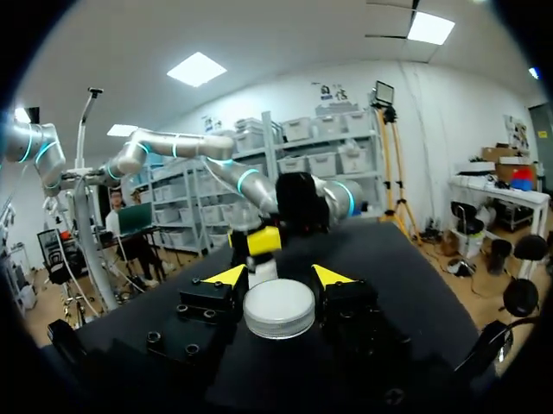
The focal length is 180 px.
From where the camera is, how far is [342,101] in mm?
2053

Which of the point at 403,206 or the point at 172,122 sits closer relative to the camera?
the point at 403,206

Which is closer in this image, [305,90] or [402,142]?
[402,142]

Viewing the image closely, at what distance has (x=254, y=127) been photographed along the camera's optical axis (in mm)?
1992

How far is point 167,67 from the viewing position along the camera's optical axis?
4.979 ft

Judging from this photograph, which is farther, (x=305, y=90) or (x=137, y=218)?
(x=305, y=90)

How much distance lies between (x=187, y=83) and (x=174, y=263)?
262.8cm

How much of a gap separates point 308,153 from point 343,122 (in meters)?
0.624

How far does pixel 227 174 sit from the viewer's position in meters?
0.626

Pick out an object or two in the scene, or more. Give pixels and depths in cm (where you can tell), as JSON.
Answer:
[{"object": "bottle", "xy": [262, 258], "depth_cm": 21.9}, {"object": "white cap", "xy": [279, 310]}]

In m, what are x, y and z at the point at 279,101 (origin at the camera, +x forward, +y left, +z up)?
(2.333, 0.019, 1.476)

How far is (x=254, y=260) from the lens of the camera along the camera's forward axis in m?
0.215

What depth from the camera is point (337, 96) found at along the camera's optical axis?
2062mm

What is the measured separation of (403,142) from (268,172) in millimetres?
1803

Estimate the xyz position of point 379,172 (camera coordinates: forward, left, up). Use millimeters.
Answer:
(1630, -998, 311)

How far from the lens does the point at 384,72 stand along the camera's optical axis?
174.2 centimetres

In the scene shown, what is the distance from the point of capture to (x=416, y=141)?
178.8 centimetres

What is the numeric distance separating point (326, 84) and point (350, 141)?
118.7 centimetres
